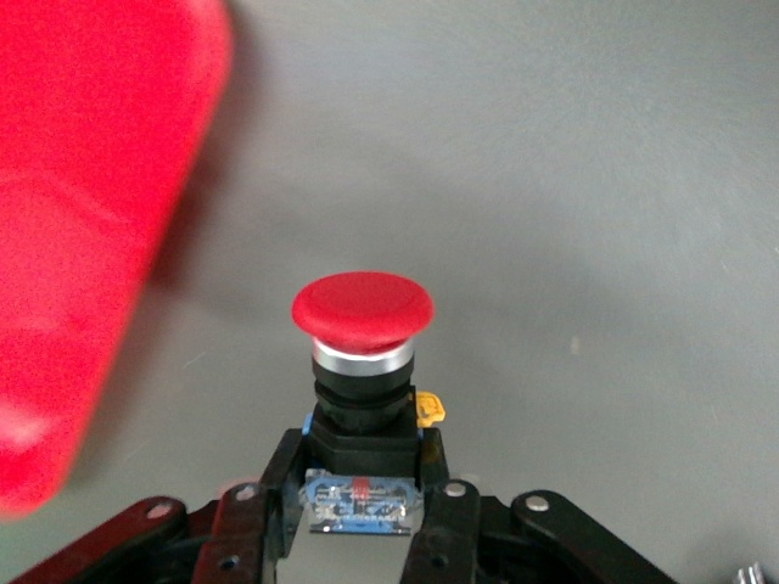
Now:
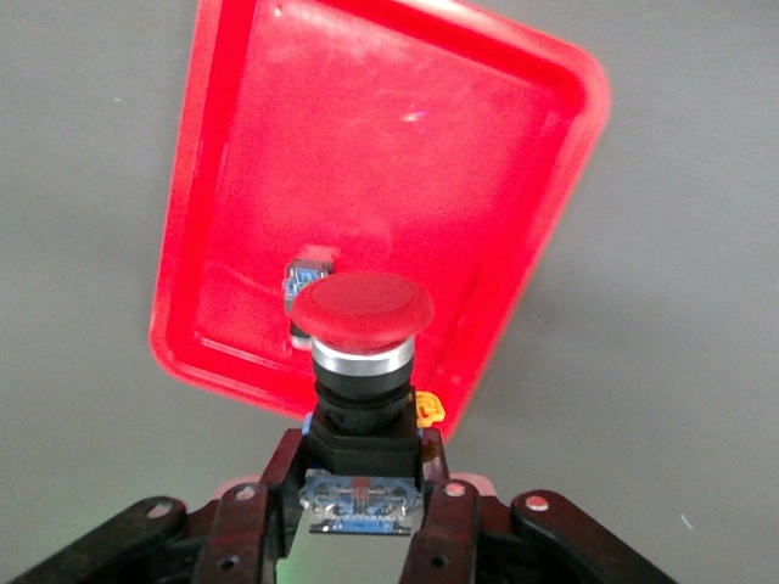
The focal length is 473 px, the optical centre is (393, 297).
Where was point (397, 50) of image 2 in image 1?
out of view
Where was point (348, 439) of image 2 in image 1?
moved
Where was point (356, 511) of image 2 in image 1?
moved
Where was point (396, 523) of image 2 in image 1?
moved
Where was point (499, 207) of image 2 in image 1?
[111, 193]
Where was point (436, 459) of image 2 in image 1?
on the gripper
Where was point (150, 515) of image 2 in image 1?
on the gripper
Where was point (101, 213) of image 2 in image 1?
out of view
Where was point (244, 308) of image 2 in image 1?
out of view
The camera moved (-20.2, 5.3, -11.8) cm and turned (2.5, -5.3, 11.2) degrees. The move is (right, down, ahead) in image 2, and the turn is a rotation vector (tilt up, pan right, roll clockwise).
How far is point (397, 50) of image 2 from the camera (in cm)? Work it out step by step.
Match in image 1: out of view, so can't triangulate
Estimated depth ≈ 32.2 cm
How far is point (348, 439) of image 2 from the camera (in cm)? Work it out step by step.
Match in image 1: it moved, so can't triangulate
Estimated depth ≈ 13.8 cm
